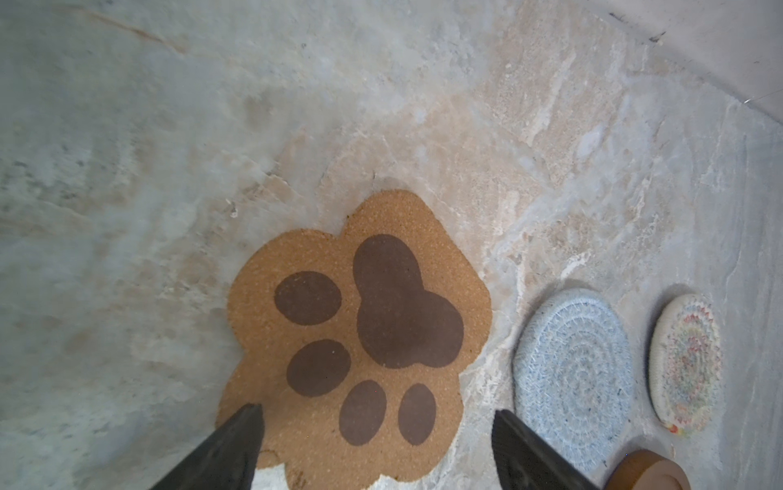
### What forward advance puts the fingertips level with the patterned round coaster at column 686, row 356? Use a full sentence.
In the gripper's forward direction, the gap from the tips to the patterned round coaster at column 686, row 356 measures 3.8 inches.

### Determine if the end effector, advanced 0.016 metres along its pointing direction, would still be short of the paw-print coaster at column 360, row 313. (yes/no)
Yes

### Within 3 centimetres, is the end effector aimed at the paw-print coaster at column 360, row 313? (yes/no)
Yes

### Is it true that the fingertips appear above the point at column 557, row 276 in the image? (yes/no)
No.

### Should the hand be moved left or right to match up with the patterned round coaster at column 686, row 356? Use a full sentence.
The patterned round coaster at column 686, row 356 is positioned to the gripper's right.

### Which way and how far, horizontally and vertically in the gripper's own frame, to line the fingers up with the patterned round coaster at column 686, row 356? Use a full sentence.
The gripper should go 9.5 inches to the right and 2.9 inches down.

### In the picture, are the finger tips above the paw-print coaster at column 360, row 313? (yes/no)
No.

